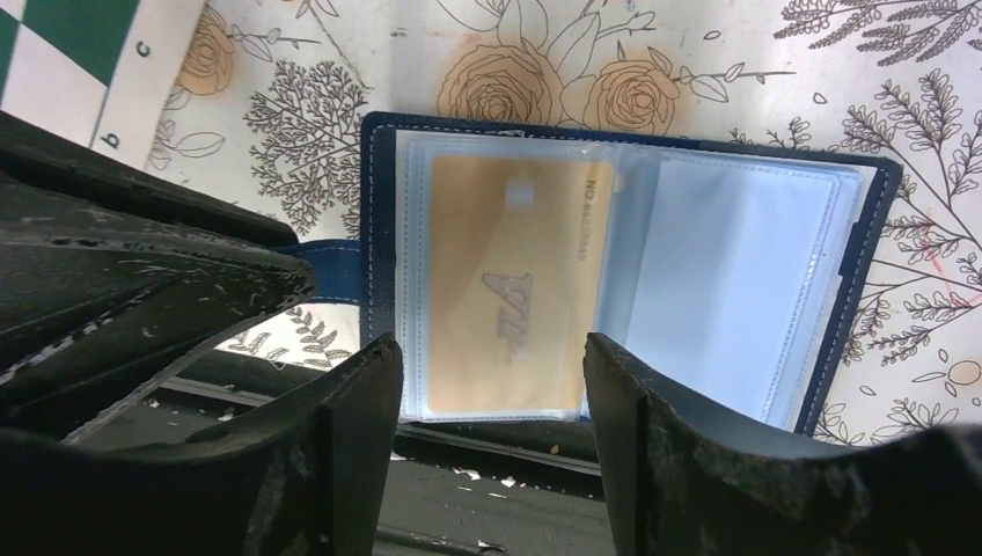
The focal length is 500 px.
Operator: Is there more horizontal room between the floral table cover at (x=843, y=75) and the left edge of the photo than between it and the right edge?
Robot: Yes.
Operator: If this photo were rotated 90 degrees counterclockwise, would the floral table cover at (x=843, y=75) end up nearer the bottom or top?
Robot: Top.
